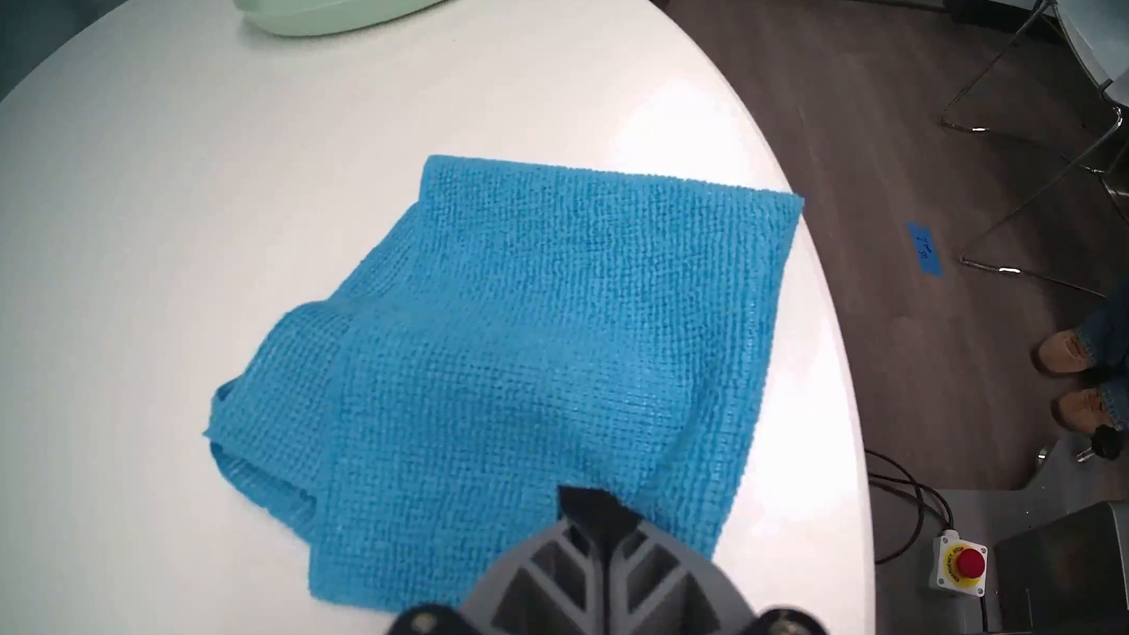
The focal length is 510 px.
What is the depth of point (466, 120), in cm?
19.6
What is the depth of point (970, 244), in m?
1.093
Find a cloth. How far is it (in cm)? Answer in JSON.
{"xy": [548, 329], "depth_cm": 13.9}
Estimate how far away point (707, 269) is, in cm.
14.1
